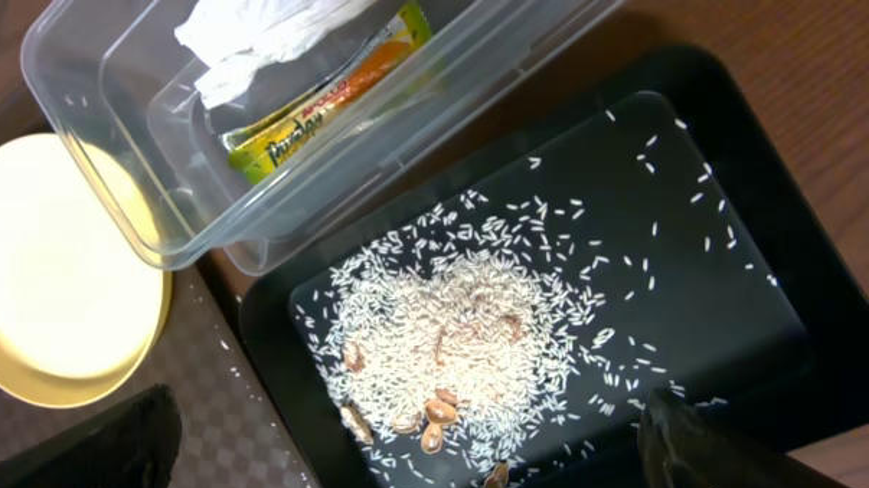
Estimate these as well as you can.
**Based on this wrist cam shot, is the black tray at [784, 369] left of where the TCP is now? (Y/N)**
N

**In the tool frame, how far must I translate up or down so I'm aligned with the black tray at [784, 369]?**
down 7.7 cm

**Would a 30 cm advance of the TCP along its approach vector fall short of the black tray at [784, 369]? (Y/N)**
N

